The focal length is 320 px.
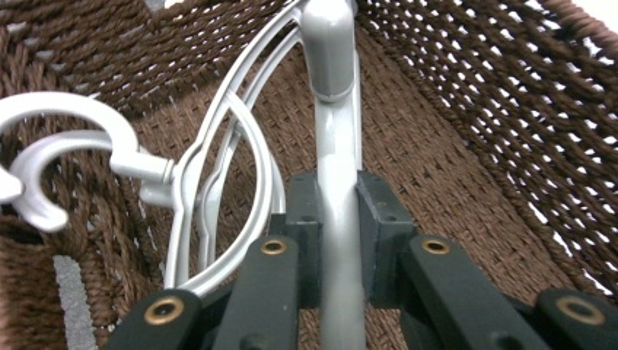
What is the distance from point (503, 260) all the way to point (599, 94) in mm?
109

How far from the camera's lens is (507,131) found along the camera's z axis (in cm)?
20.3

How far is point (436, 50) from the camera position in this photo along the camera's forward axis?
0.735 ft

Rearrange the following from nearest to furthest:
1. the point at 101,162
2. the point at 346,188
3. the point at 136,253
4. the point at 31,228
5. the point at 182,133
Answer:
the point at 346,188 → the point at 31,228 → the point at 136,253 → the point at 101,162 → the point at 182,133

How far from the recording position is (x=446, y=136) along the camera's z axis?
243mm

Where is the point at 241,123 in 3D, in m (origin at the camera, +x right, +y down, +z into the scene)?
(-0.041, -0.031, 0.189)

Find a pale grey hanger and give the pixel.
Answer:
(337, 190)

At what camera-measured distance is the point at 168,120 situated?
0.878 feet

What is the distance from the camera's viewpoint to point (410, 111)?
0.834 feet

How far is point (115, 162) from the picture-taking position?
6.08 inches

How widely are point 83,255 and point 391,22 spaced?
26.3 centimetres

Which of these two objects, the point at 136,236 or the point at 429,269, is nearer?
the point at 429,269

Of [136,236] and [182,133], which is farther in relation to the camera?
[182,133]

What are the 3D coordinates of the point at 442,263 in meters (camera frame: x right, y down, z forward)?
(0.028, 0.018, 0.066)

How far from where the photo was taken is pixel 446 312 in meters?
0.053

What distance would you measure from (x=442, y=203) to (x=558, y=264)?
78 millimetres

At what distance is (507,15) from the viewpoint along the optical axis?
0.165m

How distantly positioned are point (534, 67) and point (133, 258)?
259mm
